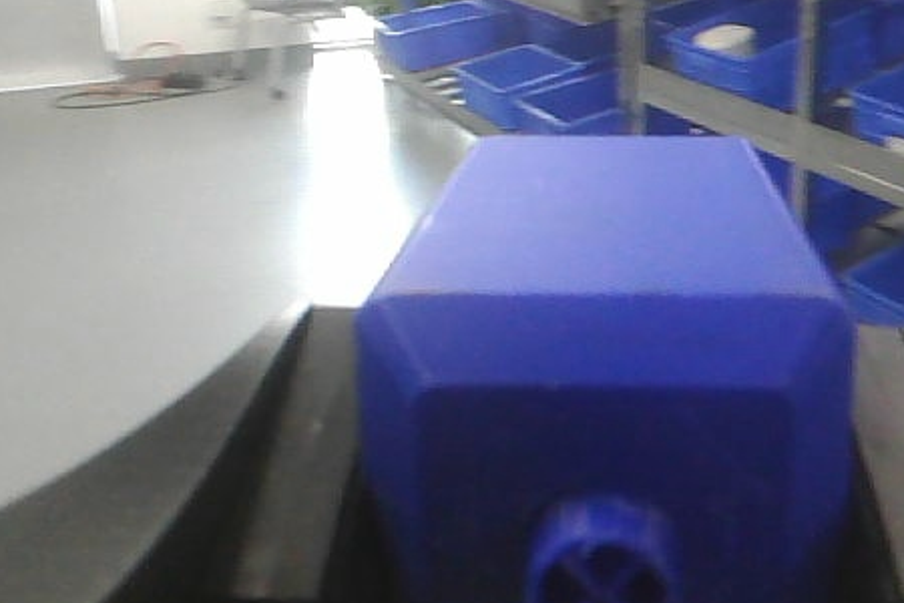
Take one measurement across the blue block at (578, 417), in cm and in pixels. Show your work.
Physical size ~ 4.1 cm
Endpoints: (362, 417), (848, 417)
Apparent size = 848 - 362 = 486 px
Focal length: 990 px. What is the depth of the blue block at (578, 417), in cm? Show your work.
Depth = focal length * physical size / apparent size = 990 * 4.1 / 486 = 8.4 cm
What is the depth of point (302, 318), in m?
0.105
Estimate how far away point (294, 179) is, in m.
3.717
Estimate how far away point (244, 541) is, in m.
0.077
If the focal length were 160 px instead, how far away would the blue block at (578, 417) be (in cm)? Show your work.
Depth = focal length * physical size / apparent size = 160 * 4.1 / 486 = 1.3 cm
